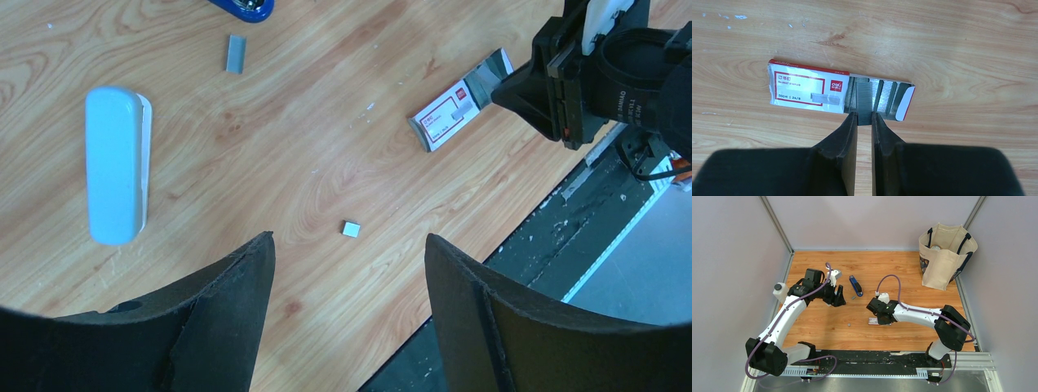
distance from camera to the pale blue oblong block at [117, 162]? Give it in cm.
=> 22.3 cm
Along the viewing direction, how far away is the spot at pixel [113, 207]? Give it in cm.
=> 23.0 cm
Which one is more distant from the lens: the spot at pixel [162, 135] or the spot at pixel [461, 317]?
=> The spot at pixel [162, 135]
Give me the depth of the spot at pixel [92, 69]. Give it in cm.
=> 25.2 cm
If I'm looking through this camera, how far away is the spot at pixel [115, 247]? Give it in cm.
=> 26.9 cm
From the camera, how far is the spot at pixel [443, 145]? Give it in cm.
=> 35.7 cm
